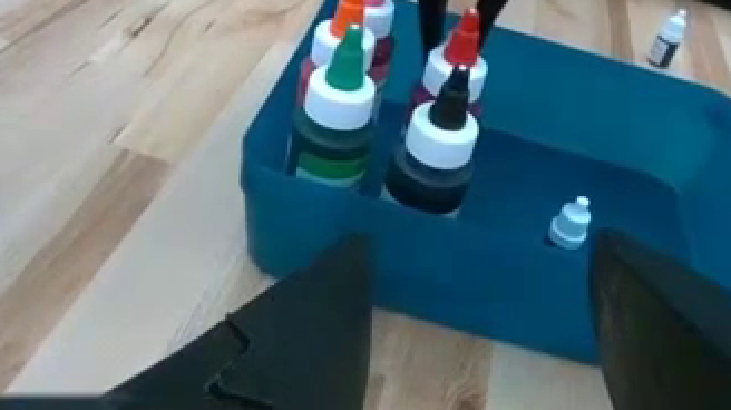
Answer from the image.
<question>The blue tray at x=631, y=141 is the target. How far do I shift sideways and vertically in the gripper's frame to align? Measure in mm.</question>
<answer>123 mm right, 103 mm down.</answer>
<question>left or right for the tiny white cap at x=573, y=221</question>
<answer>Right.</answer>
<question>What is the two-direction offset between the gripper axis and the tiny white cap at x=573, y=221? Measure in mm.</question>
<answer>62 mm right, 100 mm down.</answer>
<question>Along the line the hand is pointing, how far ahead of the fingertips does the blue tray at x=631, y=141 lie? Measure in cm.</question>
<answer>33.9 cm.</answer>
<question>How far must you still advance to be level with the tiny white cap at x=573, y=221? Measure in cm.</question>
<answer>21.8 cm.</answer>
